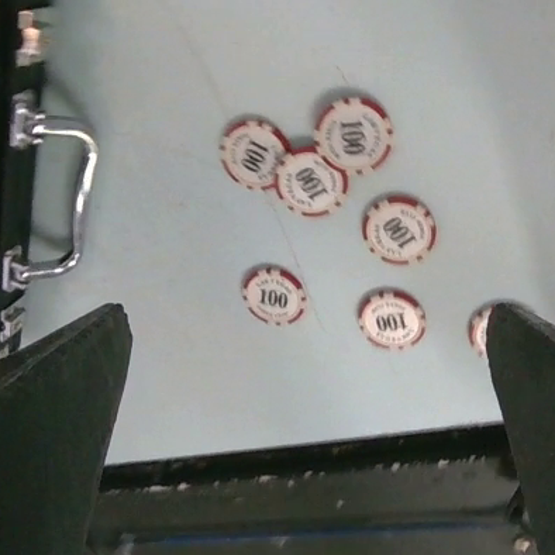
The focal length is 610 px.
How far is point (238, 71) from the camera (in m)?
0.32
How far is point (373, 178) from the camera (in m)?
0.32
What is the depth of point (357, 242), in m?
0.34
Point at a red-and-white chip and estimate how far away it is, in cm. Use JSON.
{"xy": [354, 128], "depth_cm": 31.1}
